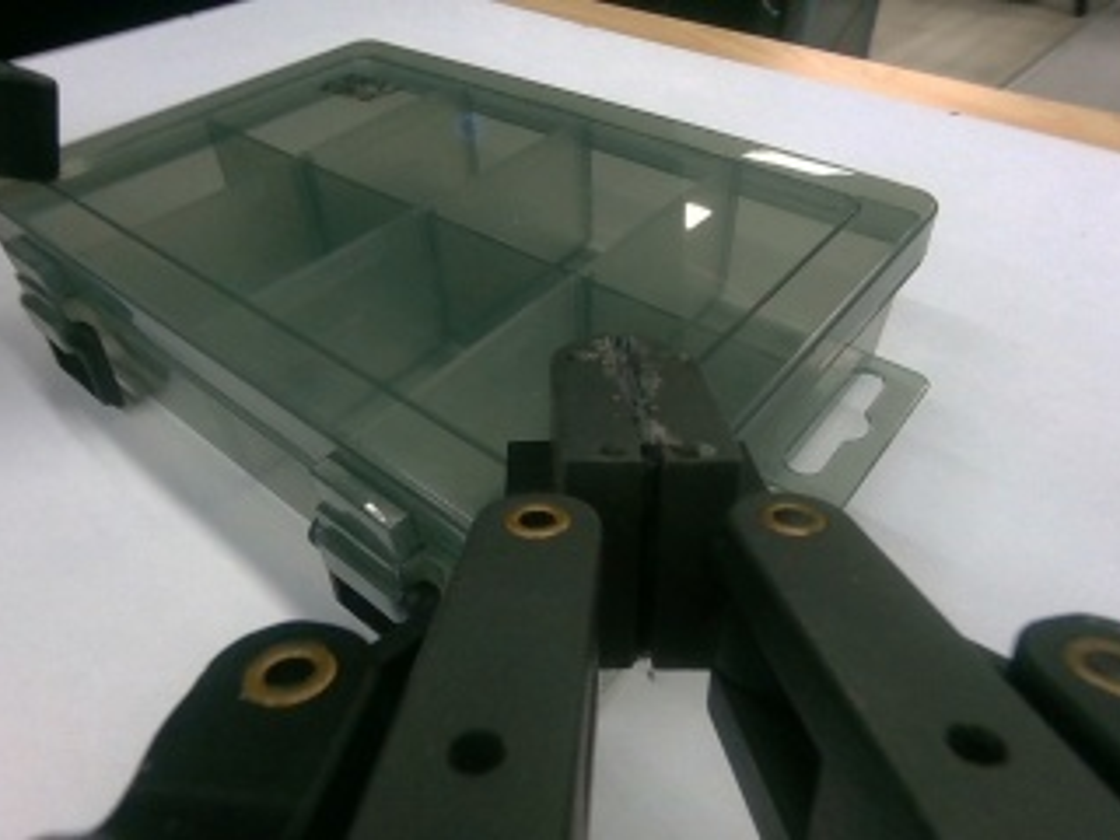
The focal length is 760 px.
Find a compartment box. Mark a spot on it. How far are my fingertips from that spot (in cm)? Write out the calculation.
Where the fingertips would meet: at (623, 464), depth ≈ 11.2 cm
Compartment box: at (365, 376), depth ≈ 13.1 cm
Ahead = object depth − fingertip depth = 13.1 − 11.2 = 1.9 cm
Right of the fingertips ≈ -4.3 cm
Down from the fingertips ≈ -1.4 cm
Distance = √(ahead² + right² + down²) = √(1.9² + (-4.3)² + (-1.4)²) = 4.9 cm
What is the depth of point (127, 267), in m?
0.16
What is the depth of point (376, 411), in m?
0.12
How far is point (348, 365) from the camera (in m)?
0.13
